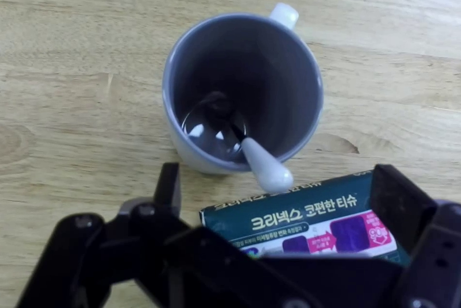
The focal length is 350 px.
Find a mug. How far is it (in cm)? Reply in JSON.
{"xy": [240, 56], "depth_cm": 22.9}
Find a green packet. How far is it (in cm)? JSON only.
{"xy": [317, 219], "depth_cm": 27.1}
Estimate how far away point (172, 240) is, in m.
0.094
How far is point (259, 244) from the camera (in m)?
0.263
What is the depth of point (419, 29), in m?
0.348
